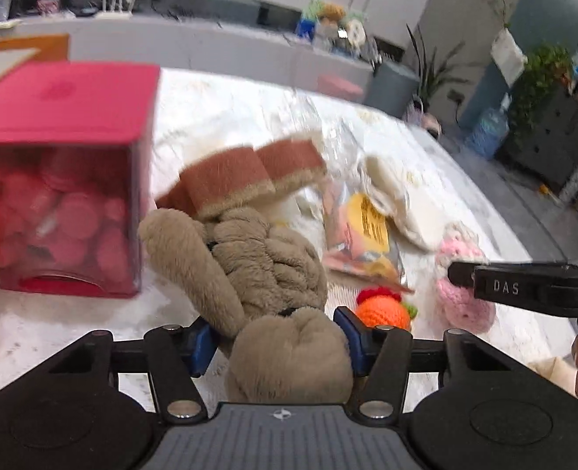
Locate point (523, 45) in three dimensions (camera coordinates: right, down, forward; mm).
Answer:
(1935, -1547, 1844)

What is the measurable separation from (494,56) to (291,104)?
7.823 ft

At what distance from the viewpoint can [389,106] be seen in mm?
1650

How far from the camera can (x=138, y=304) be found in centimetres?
20.3

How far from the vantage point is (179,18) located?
137.9 centimetres

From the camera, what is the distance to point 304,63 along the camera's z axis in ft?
5.21

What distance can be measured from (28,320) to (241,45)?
163.9 centimetres

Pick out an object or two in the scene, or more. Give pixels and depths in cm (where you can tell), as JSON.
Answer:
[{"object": "orange knitted ball", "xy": [383, 316]}, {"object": "brown fluffy plush", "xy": [263, 258]}, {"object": "red box", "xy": [52, 188], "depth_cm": 12.9}, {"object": "brown sponge", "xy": [245, 171]}]

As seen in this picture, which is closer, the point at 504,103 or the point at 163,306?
the point at 163,306

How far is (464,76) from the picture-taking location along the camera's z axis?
204.5 cm

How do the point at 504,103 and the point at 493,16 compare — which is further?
the point at 504,103

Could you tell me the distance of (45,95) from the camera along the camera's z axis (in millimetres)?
134

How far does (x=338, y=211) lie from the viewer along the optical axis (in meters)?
0.31

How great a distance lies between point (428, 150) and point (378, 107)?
4.011 feet

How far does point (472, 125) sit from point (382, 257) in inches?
108.93

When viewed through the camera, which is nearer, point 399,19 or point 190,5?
point 190,5

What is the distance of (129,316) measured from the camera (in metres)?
0.19

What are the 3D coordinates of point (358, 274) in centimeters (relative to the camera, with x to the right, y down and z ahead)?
(5.8, 3.3, 27.1)
